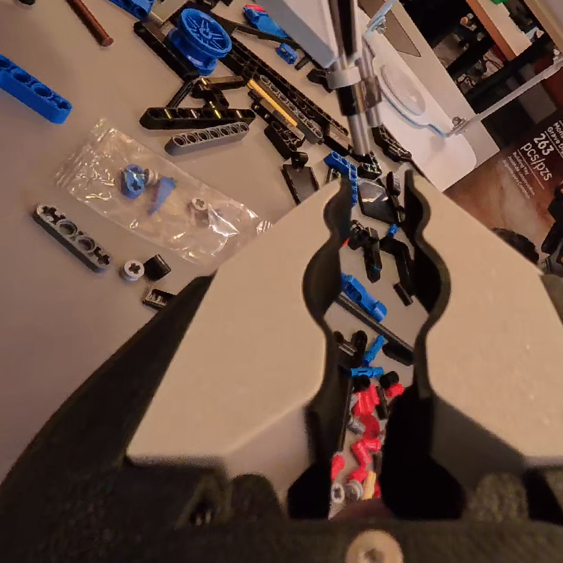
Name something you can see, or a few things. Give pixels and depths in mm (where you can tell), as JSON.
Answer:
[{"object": "clear parts bag", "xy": [152, 191]}, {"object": "blue wheel hub", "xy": [204, 38], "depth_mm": 273}, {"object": "thin grey axle", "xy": [359, 116], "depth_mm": 128}, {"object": "blue angled beam", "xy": [17, 87], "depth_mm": 204}]

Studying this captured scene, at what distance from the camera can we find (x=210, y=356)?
0.08 metres

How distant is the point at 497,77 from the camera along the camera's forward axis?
1.34 metres

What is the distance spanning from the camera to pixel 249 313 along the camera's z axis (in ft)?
0.29

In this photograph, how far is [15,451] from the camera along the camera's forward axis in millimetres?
158

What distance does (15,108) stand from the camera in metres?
0.21

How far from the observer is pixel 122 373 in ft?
0.27
